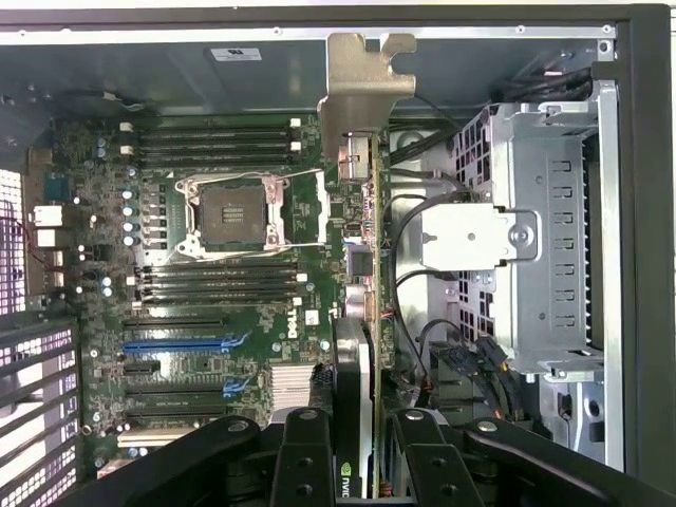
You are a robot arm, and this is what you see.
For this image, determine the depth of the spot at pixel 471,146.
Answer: Roughly 0.347 m.
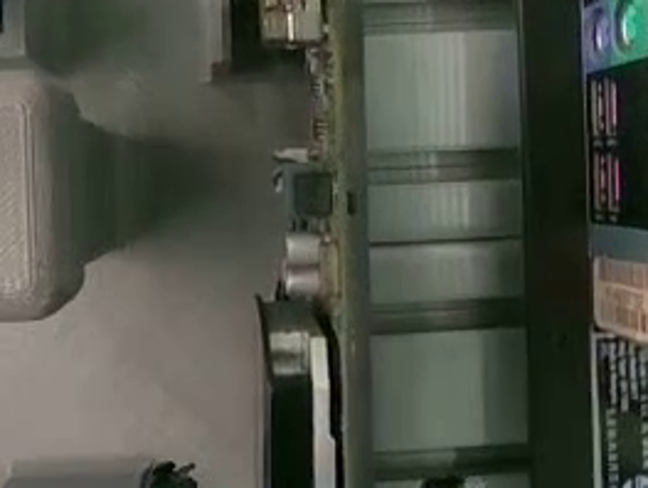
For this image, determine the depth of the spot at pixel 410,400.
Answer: Roughly 0.263 m.
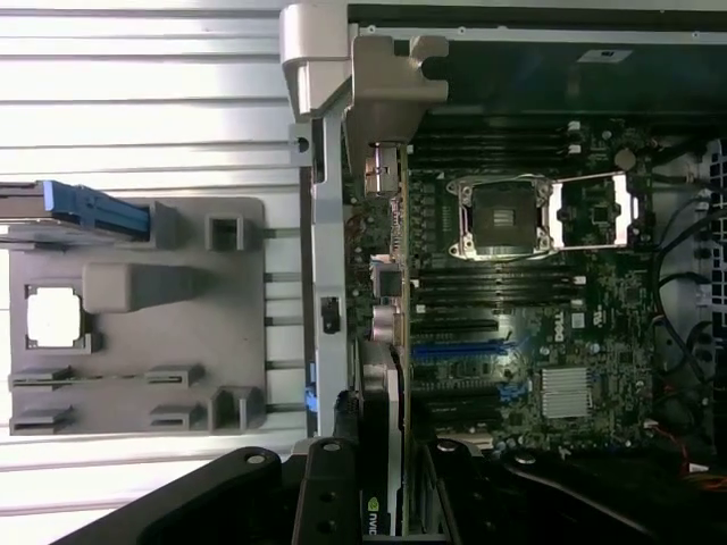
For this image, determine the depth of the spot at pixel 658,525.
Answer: Roughly 0.076 m.
